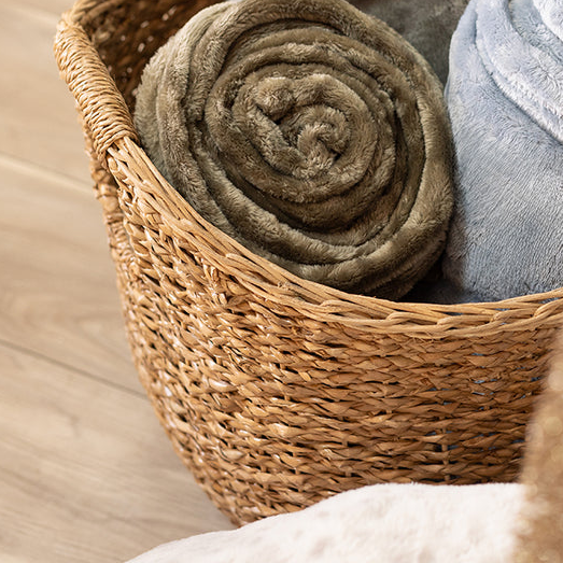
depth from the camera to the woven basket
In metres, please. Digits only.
0.837
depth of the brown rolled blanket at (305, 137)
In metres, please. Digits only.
0.902
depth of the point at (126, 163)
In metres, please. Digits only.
0.876
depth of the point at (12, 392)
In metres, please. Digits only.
1.103
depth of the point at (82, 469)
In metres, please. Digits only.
1.064
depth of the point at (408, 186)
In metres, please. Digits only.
0.928
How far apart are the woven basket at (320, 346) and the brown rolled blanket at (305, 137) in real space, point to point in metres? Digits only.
0.125
